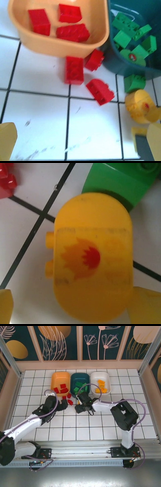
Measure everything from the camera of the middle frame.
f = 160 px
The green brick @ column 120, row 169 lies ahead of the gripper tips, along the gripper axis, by 0.02 m.
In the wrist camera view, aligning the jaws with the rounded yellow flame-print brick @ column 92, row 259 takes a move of 0.01 m right and 0.03 m up.
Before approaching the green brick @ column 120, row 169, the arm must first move 0.03 m right and 0.07 m up.
